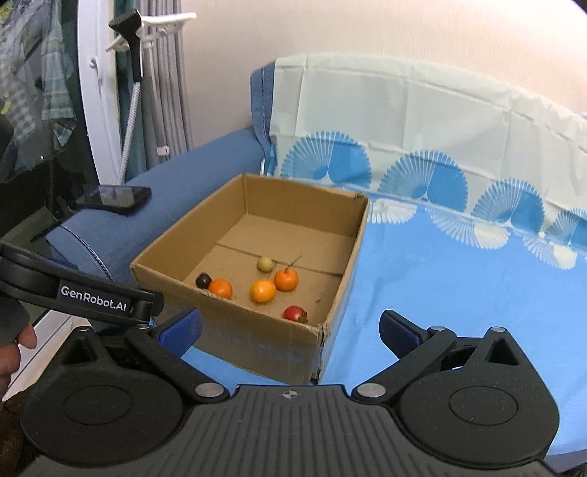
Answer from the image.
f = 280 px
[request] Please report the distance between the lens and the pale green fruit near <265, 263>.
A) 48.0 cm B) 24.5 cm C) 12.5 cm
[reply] A) 48.0 cm
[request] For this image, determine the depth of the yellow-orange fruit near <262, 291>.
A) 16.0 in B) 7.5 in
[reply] A) 16.0 in
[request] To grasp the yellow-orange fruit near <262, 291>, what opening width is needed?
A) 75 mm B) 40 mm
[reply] B) 40 mm
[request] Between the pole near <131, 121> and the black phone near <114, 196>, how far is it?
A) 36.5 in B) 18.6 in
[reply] B) 18.6 in
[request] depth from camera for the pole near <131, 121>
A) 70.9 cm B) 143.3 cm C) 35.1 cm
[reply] A) 70.9 cm
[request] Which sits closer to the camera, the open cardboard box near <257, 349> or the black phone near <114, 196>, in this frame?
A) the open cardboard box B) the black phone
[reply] A) the open cardboard box
